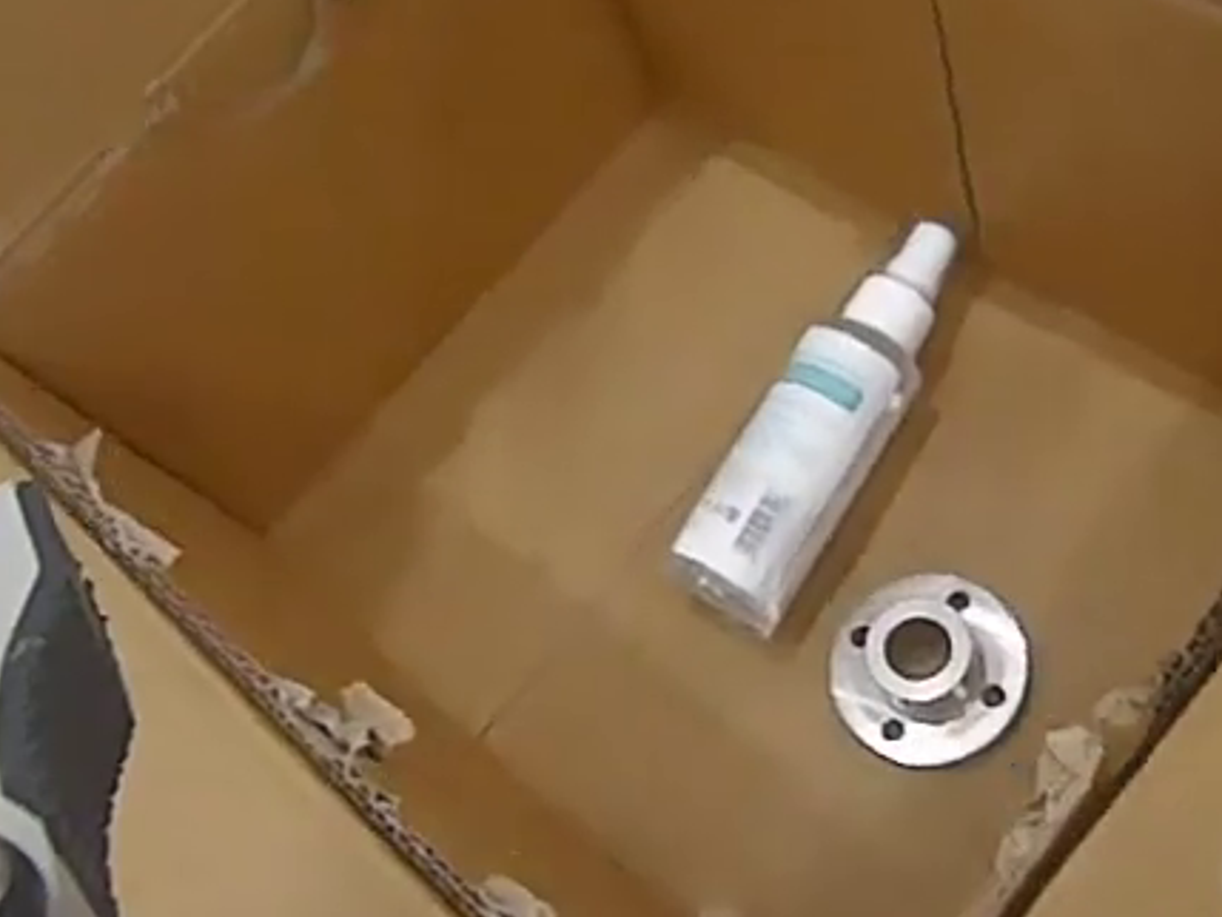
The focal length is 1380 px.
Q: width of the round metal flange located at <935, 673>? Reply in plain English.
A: The physical width of the round metal flange located at <935, 673> comes out to 2.3 in.
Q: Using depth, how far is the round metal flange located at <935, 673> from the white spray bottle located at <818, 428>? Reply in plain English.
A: The vector from the round metal flange located at <935, 673> to the white spray bottle located at <818, 428> has a length of 3.0 in.
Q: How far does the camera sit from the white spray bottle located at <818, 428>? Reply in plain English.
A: Looking through the camera, the white spray bottle located at <818, 428> is about 15.7 in away.
